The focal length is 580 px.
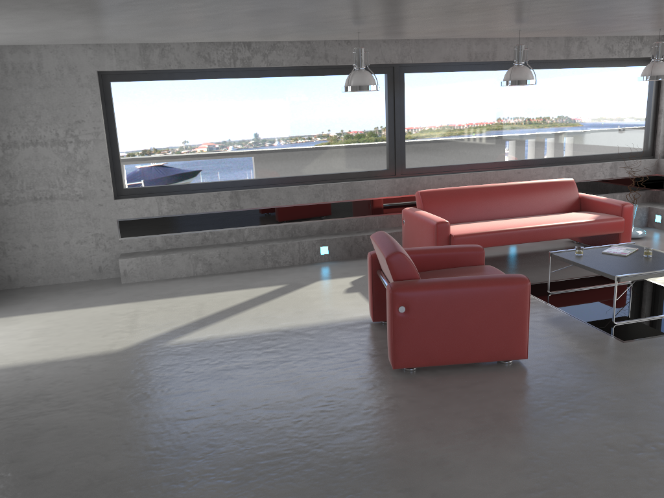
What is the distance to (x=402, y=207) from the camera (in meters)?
7.92

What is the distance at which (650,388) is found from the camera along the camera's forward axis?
152 inches

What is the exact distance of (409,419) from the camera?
3607 millimetres

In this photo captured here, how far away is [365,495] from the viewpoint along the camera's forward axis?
292cm

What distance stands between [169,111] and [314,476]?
5.25 meters

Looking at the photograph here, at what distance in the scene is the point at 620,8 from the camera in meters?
4.92

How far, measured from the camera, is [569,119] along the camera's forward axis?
8.45 m

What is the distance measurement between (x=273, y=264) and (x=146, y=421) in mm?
3726

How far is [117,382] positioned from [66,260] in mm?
3223

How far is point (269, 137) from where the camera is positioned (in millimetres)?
7400

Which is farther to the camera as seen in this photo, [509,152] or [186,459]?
[509,152]

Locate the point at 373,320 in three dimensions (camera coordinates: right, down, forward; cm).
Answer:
(38, 64, 516)

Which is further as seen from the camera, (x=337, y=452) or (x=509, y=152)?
(x=509, y=152)

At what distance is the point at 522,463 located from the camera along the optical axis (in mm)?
3116

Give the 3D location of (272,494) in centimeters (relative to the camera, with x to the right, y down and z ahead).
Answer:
(-31, 126, 295)

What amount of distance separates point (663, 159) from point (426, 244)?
4690 millimetres

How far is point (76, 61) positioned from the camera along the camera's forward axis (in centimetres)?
652

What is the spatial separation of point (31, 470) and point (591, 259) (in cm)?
486

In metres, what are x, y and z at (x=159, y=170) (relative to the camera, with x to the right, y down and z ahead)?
(-2.14, -0.97, 7.15)

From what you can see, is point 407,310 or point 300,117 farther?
point 300,117

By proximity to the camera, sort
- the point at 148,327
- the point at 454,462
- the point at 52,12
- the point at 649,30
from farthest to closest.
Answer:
the point at 649,30, the point at 148,327, the point at 52,12, the point at 454,462

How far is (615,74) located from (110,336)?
776cm

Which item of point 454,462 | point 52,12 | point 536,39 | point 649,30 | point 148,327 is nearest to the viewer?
point 454,462
